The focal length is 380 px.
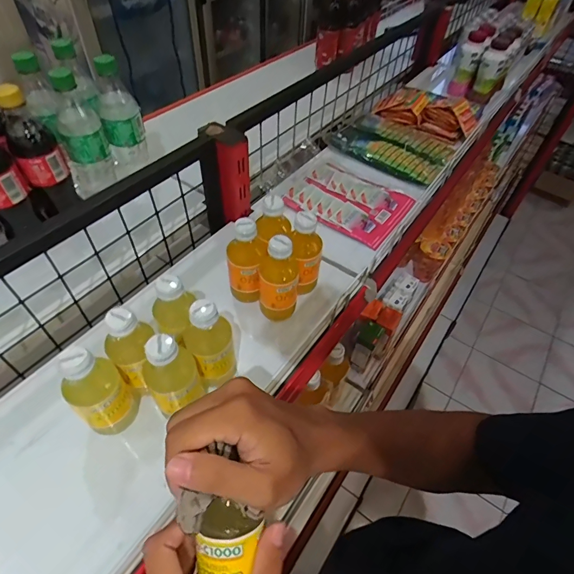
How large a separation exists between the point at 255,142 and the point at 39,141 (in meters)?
0.31

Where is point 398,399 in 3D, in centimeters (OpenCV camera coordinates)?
(43.4, 43.8, 149.7)

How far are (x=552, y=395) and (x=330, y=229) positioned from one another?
1510 millimetres

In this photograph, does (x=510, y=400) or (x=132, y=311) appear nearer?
(x=132, y=311)

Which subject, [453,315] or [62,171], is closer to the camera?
[62,171]

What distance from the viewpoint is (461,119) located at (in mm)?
800

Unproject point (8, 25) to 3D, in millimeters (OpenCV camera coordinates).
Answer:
(-1242, -1167, 1710)

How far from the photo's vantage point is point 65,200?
582 mm

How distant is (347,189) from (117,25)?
53.96 inches

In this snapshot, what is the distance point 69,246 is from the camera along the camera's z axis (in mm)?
560

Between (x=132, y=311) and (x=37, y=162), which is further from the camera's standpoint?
(x=37, y=162)

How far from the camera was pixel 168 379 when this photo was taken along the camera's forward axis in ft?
1.23

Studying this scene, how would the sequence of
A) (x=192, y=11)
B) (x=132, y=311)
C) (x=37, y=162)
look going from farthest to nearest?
(x=192, y=11)
(x=37, y=162)
(x=132, y=311)

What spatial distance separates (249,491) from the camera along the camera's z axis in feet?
0.77

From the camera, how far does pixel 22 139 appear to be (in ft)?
1.64

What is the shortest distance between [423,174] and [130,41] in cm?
144.2

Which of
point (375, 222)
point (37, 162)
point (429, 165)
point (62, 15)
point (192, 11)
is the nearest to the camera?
point (37, 162)

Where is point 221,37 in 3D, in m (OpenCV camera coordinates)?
(-0.332, -1.273, 1.954)

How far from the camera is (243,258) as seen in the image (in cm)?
48.8

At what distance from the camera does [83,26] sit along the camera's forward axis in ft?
4.57

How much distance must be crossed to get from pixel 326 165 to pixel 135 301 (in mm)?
486

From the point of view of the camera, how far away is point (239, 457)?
254 mm

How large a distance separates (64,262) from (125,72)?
56.99 inches
